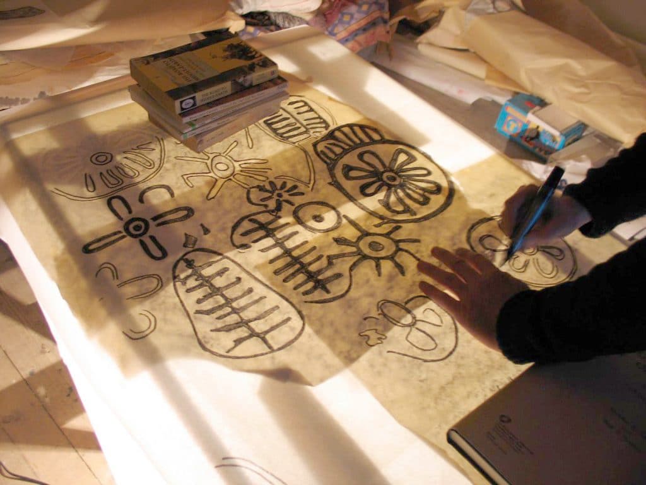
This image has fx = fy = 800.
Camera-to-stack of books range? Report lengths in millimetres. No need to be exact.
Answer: 1062 mm.
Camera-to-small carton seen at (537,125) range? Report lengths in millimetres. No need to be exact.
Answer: 1444 mm.
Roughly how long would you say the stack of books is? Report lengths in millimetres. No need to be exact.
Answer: 216 mm.
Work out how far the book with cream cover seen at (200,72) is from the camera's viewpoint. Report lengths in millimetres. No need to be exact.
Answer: 1084 mm.
